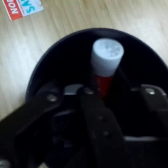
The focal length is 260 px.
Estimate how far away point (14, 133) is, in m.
0.10
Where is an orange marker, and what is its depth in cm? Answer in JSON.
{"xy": [105, 67], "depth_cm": 15.2}
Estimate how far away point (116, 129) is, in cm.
9.3
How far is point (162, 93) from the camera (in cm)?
12.7
